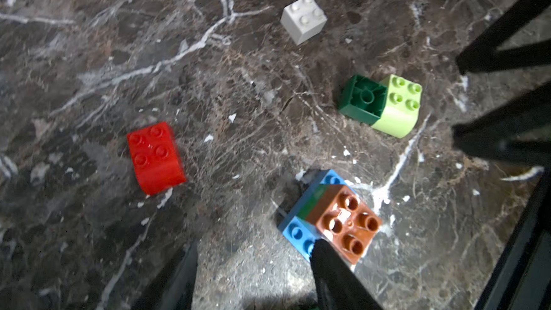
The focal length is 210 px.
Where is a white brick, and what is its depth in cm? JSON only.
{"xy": [305, 17], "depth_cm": 20.6}
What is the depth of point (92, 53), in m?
0.199
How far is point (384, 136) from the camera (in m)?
0.209
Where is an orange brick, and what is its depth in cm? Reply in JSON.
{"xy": [346, 221], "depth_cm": 12.8}
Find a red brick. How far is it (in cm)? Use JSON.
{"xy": [154, 158], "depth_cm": 16.5}
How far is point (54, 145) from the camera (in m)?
0.178
